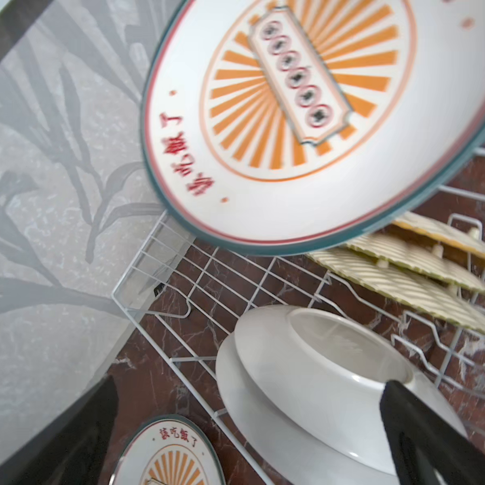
Is it true that the part of the white sunburst plate at x=318, y=108 is anywhere but the right half of the image?
no
Which direction, right or left, would you tug the outermost white plate at x=169, y=455 to get it farther from the middle of the image?
left
